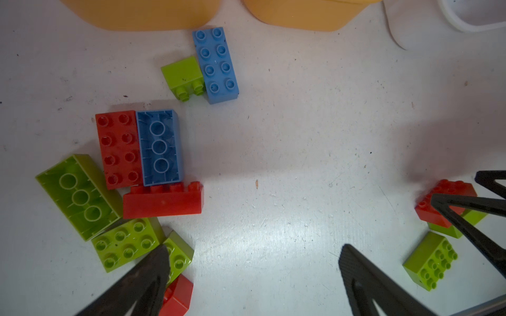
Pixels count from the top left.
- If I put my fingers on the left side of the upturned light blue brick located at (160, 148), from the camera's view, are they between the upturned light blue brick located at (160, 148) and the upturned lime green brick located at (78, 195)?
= yes
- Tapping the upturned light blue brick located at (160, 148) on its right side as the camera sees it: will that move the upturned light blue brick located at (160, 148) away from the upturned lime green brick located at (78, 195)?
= no
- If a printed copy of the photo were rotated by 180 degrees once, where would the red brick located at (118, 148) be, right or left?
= right
